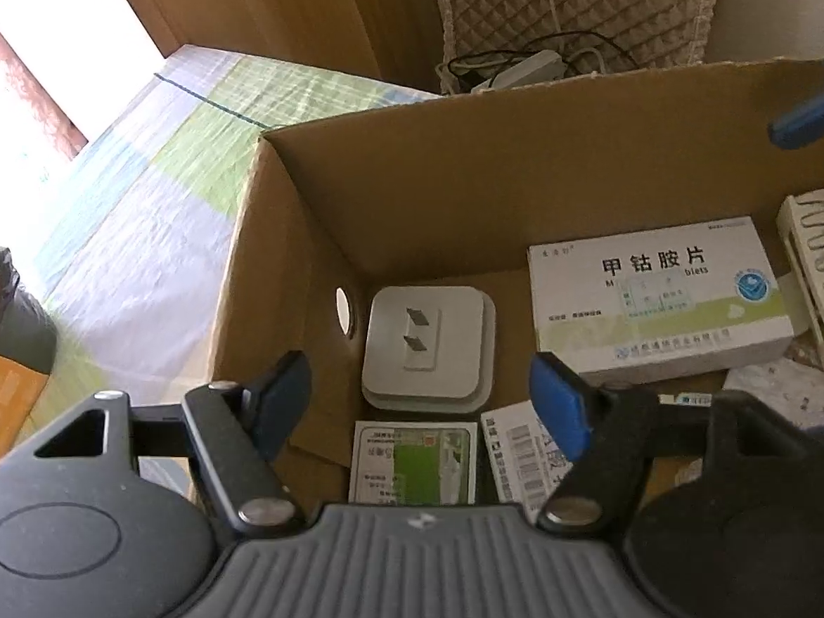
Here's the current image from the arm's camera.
Edge to edge, the white charger block spans 6.0 cm.
The range from the camera to the brown cardboard box is 22.4 cm.
The camera's distance to the white-and-green medicine carton seen at (676, 301) comes out to 21.7 cm.
